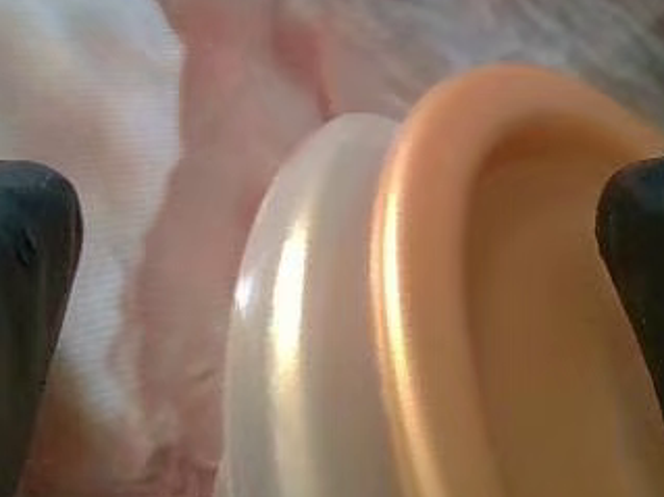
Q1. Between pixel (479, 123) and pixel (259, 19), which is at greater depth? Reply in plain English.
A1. For pixel (479, 123) versus pixel (259, 19), the deeper object is pixel (259, 19).

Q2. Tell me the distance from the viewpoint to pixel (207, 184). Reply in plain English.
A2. The photo places pixel (207, 184) at a depth of 15.8 centimetres.

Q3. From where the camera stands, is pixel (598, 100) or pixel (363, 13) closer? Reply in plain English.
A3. Comparing pixel (598, 100) and pixel (363, 13), the smaller distance from the camera belongs to pixel (598, 100).

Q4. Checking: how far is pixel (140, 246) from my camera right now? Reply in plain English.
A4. The camera depth at pixel (140, 246) is 13.9 centimetres.

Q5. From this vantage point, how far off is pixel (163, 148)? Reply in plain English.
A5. The estimated depth of pixel (163, 148) from the camera is 15.4 centimetres.

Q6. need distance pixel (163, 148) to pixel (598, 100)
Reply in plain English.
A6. The distance separating pixel (163, 148) and pixel (598, 100) is roughly 7.6 centimetres.

